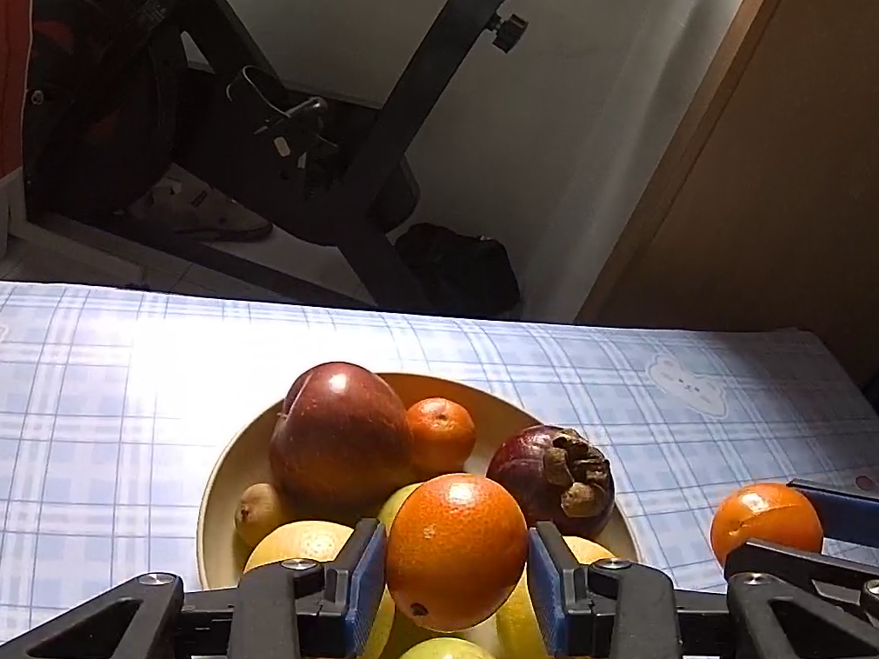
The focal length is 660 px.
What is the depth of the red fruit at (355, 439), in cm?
25.8
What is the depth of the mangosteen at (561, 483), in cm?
28.1
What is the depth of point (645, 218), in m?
0.543
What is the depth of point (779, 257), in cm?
52.3
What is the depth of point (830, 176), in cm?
46.3
